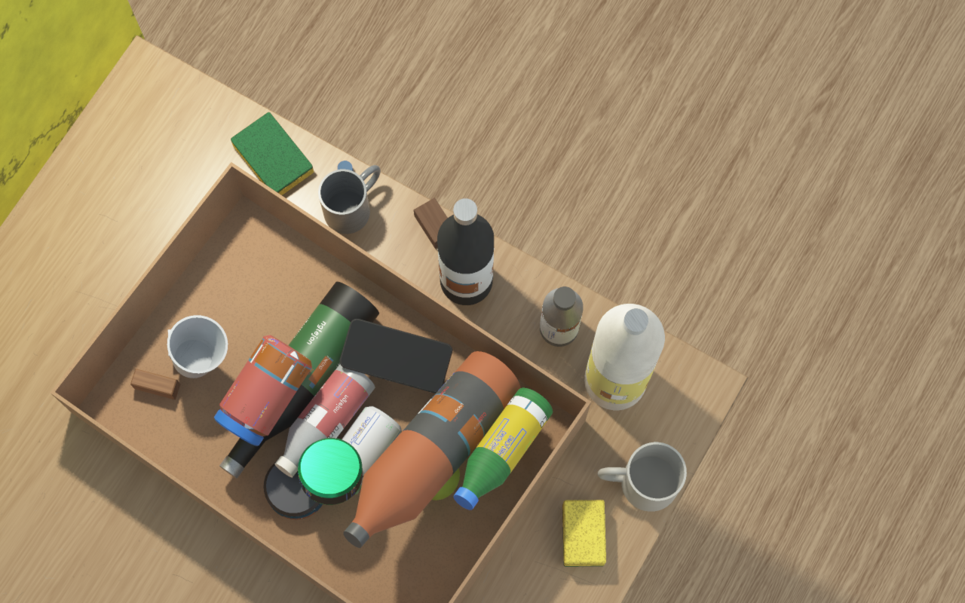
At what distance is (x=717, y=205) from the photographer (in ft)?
10.673

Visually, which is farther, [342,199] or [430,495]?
[342,199]

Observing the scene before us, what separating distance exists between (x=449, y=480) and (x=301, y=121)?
49.98 inches

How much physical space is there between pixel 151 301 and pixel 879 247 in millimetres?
1539

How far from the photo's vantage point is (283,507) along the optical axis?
224.0cm

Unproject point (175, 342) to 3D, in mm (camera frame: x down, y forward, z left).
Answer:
(56, 2264, 421)

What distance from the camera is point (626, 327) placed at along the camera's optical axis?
2.035 m

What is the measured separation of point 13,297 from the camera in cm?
236.2

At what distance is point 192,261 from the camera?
2.376 meters

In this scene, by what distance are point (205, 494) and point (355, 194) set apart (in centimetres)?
48.3

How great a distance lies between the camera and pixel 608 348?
2088 millimetres

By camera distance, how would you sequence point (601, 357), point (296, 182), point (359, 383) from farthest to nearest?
point (296, 182), point (359, 383), point (601, 357)

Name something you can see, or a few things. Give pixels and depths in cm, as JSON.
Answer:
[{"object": "bottle", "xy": [561, 316], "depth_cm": 222.9}]

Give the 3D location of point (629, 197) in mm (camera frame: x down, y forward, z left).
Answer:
(-204, 3257, -291)

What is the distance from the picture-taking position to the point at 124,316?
2.263 m

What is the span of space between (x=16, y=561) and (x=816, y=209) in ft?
5.635

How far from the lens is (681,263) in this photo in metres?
3.219

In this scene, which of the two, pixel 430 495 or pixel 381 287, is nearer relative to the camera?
pixel 430 495
